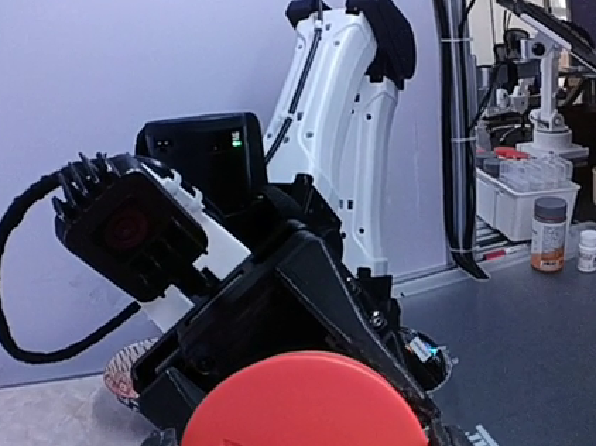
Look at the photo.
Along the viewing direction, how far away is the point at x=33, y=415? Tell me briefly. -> I'd say 20.8in.
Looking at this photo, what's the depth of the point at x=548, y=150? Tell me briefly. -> Approximately 46.8in.
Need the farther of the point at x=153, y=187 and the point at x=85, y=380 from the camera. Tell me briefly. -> The point at x=85, y=380, it's more distant.
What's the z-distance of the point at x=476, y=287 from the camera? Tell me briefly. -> About 27.8in from the camera.
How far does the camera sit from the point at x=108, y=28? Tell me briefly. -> Roughly 22.0in from the viewpoint.
